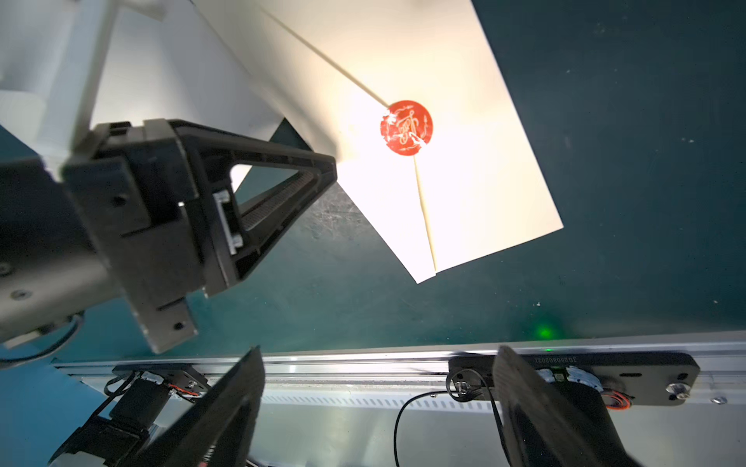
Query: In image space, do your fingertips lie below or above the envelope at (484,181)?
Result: Below.
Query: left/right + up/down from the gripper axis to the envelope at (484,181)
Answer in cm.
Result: Right: 6.8 cm and up: 3.3 cm.
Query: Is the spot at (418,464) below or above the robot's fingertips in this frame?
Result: Below.
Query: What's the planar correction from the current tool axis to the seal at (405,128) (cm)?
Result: Right: 1.8 cm and up: 6.3 cm.
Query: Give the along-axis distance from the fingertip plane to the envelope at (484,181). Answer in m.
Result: 0.095 m.
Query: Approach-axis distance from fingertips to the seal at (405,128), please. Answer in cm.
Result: 9.8 cm.
